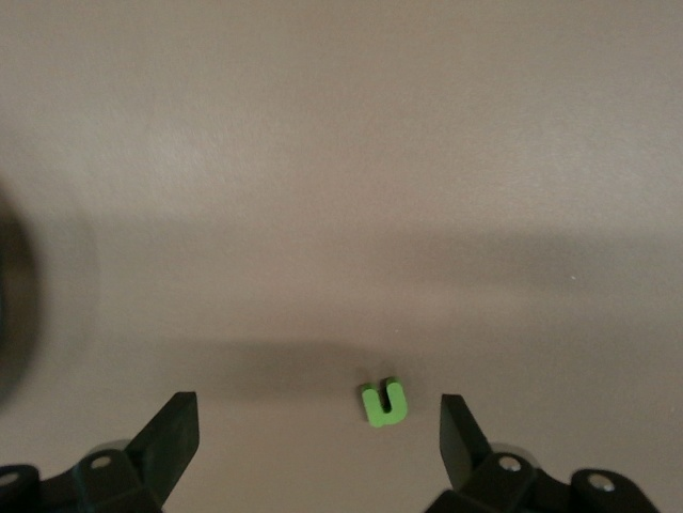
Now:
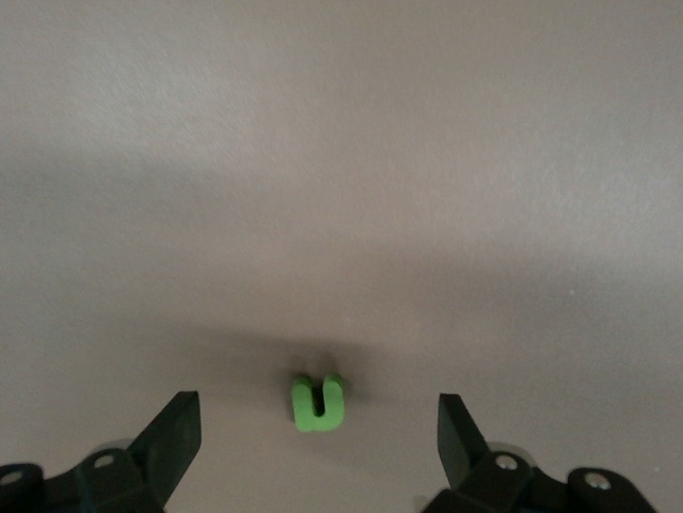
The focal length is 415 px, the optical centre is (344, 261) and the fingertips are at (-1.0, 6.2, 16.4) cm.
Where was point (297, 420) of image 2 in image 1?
[370, 418]
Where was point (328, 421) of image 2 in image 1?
[395, 415]
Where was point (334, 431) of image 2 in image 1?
[402, 423]
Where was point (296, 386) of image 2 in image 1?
[365, 390]
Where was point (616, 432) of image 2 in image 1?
[632, 385]
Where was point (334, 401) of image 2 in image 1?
[397, 397]
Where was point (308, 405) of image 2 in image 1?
[377, 404]
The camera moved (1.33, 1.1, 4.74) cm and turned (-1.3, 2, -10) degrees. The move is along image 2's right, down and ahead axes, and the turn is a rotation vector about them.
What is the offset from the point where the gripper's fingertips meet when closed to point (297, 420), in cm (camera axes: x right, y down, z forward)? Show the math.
Same point in image 1: (370, 418)
Lens distortion: small
Without the rotation = (370, 418) rotated by (1.3, -2, 10) degrees = (329, 408)
Disparity in x = 329 - 297 = 32 px
Pixels from centre = 329 - 344 = -15 px
Depth = (focal length * move right - pixels from centre * move ahead) / disparity = (415 * 1.33 - (-15) * 4.74) / 32 = (551.95 - (-71.1)) / 32 = 623.05 / 32 = 19.5 cm
Right of the camera = (x - centre x) * depth / focal length = (297 - 344) * 19.5 / 415 = -2.2 cm
Down from the camera = (y - centre y) * depth / focal length = (420 - 261) * 19.5 / 415 = 7.5 cm
Offset = (right, down, depth) - fingertips = (-2.2, 7.5, 19.5) - (-1.0, 6.2, 16.4) = (-1.2, 1.3, 3.1) cm
Between the fingers? no
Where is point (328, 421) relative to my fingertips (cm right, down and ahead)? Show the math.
Same point in image 1: (395, 415)
Lens distortion: small
Without the rotation = (395, 415) rotated by (1.3, -2, 10) degrees = (354, 409)
Disparity in x = 354 - 328 = 26 px
Pixels from centre = 354 - 344 = 10 px
Depth = (focal length * move right - pixels from centre * move ahead) / disparity = (415 * 1.33 - 10 * 4.74) / 26 = (551.95 - 47.4) / 26 = 504.55 / 26 = 19.4 cm
Right of the camera = (x - centre x) * depth / focal length = (328 - 344) * 19.4 / 415 = -0.7 cm
Down from the camera = (y - centre y) * depth / focal length = (421 - 261) * 19.4 / 415 = 7.5 cm
Offset = (right, down, depth) - fingertips = (-0.7, 7.5, 19.4) - (-1.0, 6.2, 16.4) = (0.3, 1.3, 3.0) cm
Between the fingers? no
